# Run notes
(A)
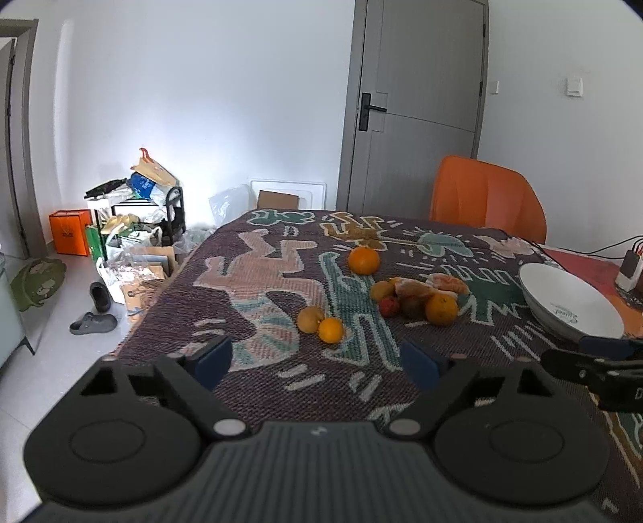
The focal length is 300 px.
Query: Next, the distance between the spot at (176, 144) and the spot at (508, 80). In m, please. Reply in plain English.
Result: A string stretched from the spot at (176, 144) to the spot at (508, 80) would measure 2.06 metres.
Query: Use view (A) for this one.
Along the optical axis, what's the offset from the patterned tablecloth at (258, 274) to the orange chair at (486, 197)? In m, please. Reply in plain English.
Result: The orange chair at (486, 197) is more remote from the camera than the patterned tablecloth at (258, 274) by 0.50 metres.
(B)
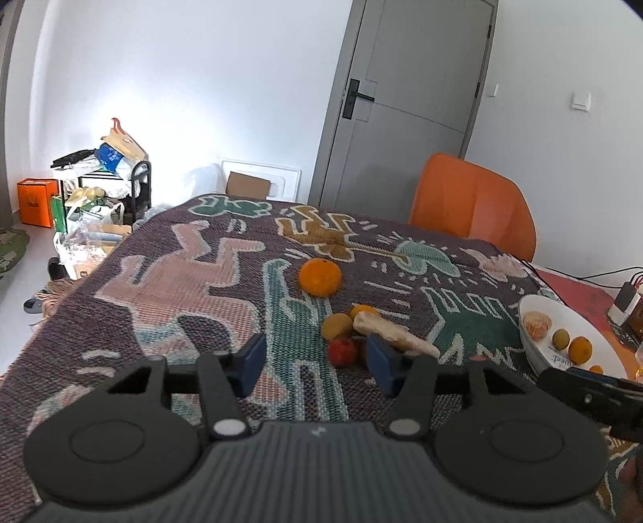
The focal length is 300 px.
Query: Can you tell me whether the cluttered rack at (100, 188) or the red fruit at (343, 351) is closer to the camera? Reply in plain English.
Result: In this photo, of the cluttered rack at (100, 188) and the red fruit at (343, 351), the one closer to the camera is the red fruit.
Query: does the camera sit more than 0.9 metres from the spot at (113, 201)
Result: Yep
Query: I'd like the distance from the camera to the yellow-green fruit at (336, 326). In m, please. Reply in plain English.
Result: The estimated depth of the yellow-green fruit at (336, 326) from the camera is 0.24 metres.
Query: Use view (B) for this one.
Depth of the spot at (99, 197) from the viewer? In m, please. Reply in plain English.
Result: The range from the camera to the spot at (99, 197) is 1.34 metres.
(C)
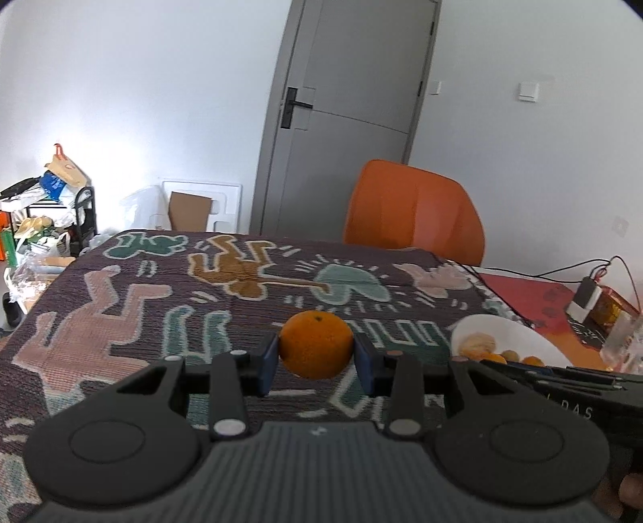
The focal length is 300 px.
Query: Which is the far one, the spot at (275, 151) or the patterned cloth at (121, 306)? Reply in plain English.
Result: Depth comparison of the spot at (275, 151) and the patterned cloth at (121, 306): the farther is the spot at (275, 151).
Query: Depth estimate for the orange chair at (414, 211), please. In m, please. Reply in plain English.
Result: The range from the camera to the orange chair at (414, 211) is 0.85 metres.
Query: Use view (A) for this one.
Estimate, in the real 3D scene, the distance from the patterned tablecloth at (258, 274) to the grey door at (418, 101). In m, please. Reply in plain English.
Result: The grey door at (418, 101) lies at a distance from the patterned tablecloth at (258, 274) of about 1.68 metres.
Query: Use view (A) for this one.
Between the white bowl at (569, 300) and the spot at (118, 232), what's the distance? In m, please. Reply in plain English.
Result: The Euclidean distance from the white bowl at (569, 300) to the spot at (118, 232) measures 1.99 metres.
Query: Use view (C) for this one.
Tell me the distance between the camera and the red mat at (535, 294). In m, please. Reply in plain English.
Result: The distance between the lens and the red mat at (535, 294) is 0.57 metres.
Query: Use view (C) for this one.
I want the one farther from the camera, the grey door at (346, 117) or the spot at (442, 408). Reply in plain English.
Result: Measured from the camera, the farther of the grey door at (346, 117) and the spot at (442, 408) is the grey door at (346, 117).
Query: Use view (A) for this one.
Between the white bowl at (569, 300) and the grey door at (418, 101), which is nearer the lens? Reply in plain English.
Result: Of the grey door at (418, 101) and the white bowl at (569, 300), the shallower in depth is the white bowl.
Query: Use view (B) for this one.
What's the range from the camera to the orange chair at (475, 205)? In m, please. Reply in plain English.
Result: The orange chair at (475, 205) appears at a camera distance of 0.82 metres.
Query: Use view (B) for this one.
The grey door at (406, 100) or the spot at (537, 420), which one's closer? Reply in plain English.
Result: Of the two, the spot at (537, 420) and the grey door at (406, 100), the one nearest the camera is the spot at (537, 420).
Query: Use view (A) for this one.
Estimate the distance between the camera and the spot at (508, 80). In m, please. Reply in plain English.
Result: From where the picture was taken, the spot at (508, 80) is about 1.19 metres away.
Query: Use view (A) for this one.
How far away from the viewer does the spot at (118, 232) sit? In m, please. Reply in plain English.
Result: The estimated depth of the spot at (118, 232) from the camera is 1.50 metres.
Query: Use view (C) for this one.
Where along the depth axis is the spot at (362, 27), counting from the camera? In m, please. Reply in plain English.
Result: Judging by eye, the spot at (362, 27) is 1.27 metres from the camera.
